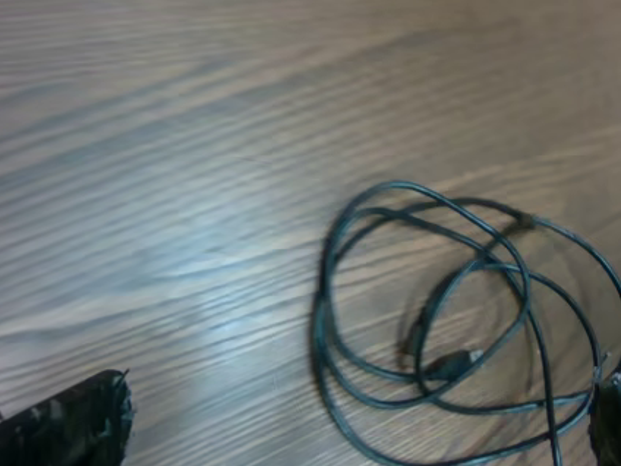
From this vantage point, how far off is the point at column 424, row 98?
35.0 centimetres.
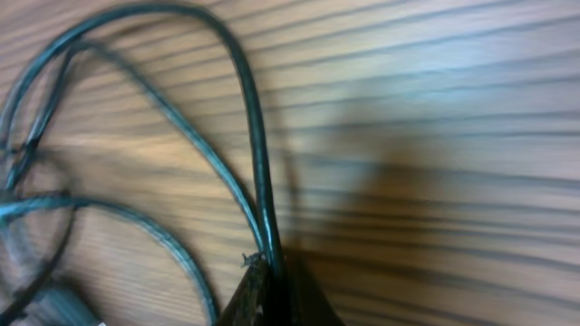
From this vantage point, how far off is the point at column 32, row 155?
14.4 centimetres.
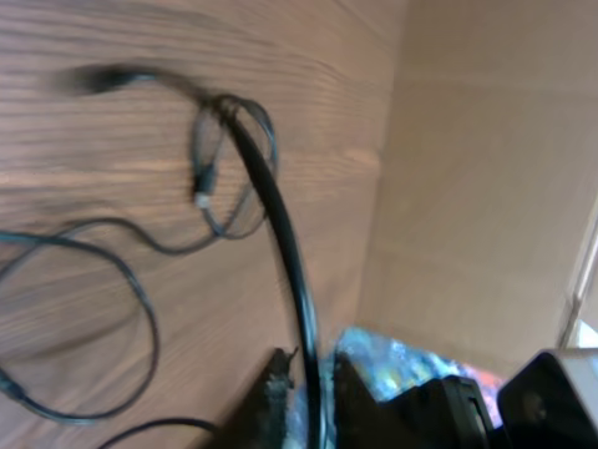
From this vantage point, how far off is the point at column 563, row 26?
71.8 centimetres.
